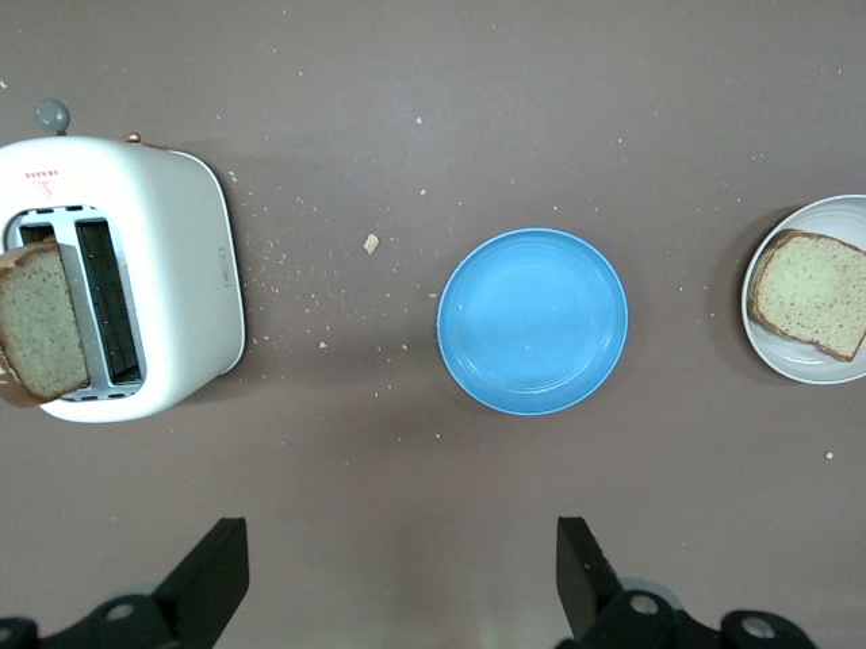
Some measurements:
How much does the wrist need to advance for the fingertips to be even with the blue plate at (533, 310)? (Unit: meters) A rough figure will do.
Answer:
0.40 m
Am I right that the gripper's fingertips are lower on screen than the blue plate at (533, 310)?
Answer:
yep
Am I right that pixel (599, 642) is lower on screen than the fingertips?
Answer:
yep
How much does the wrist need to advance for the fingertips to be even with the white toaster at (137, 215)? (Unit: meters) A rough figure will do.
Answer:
0.23 m
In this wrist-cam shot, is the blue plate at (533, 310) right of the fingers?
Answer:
yep
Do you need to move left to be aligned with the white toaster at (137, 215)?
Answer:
yep
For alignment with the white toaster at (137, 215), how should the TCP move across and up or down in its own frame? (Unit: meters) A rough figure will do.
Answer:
left 0.21 m and up 0.13 m
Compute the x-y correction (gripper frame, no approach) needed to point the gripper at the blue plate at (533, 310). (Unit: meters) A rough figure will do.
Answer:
right 0.11 m and up 0.05 m
